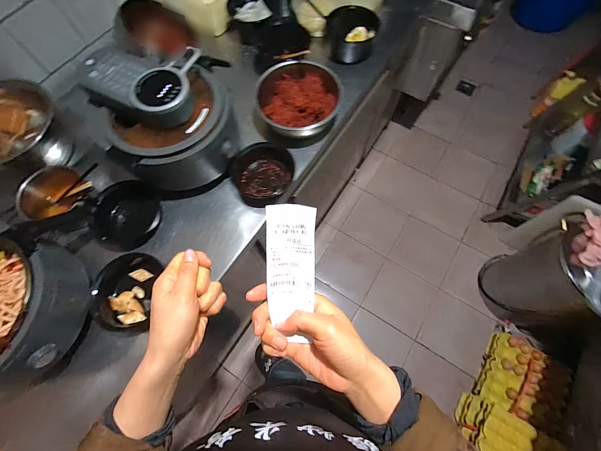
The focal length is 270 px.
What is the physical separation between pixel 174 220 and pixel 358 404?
2.073ft

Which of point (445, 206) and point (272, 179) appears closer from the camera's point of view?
point (272, 179)

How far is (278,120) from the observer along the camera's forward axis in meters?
0.782

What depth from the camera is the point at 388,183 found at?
1.697 m

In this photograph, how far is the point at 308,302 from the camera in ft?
0.975

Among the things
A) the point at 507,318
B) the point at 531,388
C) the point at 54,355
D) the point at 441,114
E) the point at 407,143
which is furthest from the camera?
the point at 441,114

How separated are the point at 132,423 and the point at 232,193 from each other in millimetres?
550

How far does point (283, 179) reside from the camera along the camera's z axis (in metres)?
0.763

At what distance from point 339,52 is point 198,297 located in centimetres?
93.1

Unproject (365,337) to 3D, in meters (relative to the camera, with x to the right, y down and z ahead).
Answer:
(0.333, 0.580, 1.412)

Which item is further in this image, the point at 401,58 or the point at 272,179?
the point at 401,58

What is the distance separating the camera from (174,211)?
74.1 centimetres

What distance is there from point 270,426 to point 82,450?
0.205 metres

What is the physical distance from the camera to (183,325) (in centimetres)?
30.0

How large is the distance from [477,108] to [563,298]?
1508 mm

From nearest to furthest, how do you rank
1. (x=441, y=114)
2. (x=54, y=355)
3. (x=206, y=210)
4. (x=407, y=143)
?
1. (x=54, y=355)
2. (x=206, y=210)
3. (x=407, y=143)
4. (x=441, y=114)

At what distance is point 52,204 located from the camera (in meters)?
0.716

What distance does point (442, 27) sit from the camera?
1.119 meters

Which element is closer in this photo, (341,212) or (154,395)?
(154,395)

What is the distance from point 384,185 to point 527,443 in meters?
1.308

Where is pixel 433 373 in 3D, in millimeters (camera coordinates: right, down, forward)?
(645, 714, 1322)

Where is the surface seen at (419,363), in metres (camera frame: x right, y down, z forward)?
(0.579, 0.673, 1.335)

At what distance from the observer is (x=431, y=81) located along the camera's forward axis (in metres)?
1.308
